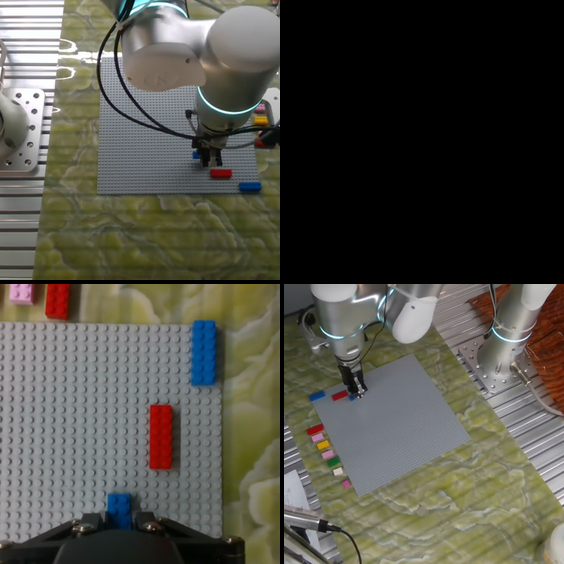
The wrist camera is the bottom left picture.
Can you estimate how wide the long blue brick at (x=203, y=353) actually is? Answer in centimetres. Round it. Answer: Edge to edge, the long blue brick at (x=203, y=353) spans 2 centimetres.
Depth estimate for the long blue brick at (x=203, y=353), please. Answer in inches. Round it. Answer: Measured from the camera, the long blue brick at (x=203, y=353) is 10 inches away.
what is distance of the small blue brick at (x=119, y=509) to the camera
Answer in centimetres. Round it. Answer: The small blue brick at (x=119, y=509) lies at roughly 25 centimetres from the camera.
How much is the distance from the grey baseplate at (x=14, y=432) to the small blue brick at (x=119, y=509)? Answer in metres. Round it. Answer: Measured point to point, the grey baseplate at (x=14, y=432) and the small blue brick at (x=119, y=509) are 0.10 metres apart.
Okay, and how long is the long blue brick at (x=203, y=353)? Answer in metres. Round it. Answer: A ruler laid along the long blue brick at (x=203, y=353) would read about 0.05 metres.
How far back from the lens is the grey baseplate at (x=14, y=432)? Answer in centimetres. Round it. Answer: Relative to the camera, the grey baseplate at (x=14, y=432) sits at a depth of 27 centimetres.
